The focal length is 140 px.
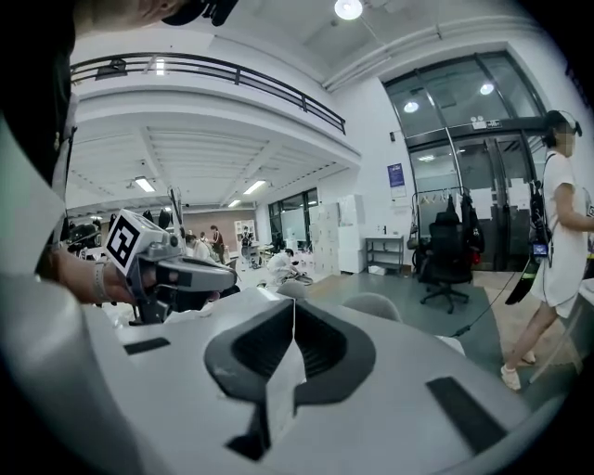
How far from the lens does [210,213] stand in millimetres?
4849

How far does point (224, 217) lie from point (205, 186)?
1694 mm

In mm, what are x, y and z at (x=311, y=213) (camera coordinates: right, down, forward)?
(381, -484, 3722)

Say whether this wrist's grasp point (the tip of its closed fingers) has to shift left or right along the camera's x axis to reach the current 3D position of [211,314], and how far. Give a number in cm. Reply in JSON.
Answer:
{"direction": "left", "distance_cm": 46.3}

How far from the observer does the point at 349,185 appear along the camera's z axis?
3189mm

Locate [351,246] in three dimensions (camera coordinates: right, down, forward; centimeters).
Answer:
(115.0, 30.9, 285.4)

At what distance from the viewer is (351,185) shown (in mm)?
3158

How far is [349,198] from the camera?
2.922 meters

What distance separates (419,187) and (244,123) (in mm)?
3207

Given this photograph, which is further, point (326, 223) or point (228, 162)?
point (326, 223)

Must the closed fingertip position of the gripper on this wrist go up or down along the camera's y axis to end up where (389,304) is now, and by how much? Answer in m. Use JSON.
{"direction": "down", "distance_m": 0.278}

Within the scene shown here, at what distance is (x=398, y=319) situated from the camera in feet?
1.514

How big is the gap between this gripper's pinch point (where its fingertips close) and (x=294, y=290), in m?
0.778

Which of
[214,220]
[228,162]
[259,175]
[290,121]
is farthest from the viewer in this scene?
[214,220]

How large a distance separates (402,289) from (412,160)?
8.408 feet

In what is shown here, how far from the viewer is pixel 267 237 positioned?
16.862 feet

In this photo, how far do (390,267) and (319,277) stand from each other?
1658 mm

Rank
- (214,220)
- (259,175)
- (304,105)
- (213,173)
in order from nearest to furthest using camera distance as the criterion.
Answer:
1. (304,105)
2. (213,173)
3. (259,175)
4. (214,220)

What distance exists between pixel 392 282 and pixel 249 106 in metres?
3.430

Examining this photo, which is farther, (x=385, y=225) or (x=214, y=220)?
(x=214, y=220)

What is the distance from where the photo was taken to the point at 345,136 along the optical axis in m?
2.481

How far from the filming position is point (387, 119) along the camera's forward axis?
7.296 ft

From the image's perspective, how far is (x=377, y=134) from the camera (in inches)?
97.13

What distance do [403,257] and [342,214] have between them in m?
1.592

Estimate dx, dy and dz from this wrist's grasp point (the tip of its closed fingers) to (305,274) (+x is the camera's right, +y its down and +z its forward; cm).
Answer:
(24.4, 111.6, 364.7)

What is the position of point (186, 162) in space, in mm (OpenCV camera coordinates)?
(-2134, -1327, 2107)

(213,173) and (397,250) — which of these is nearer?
(397,250)
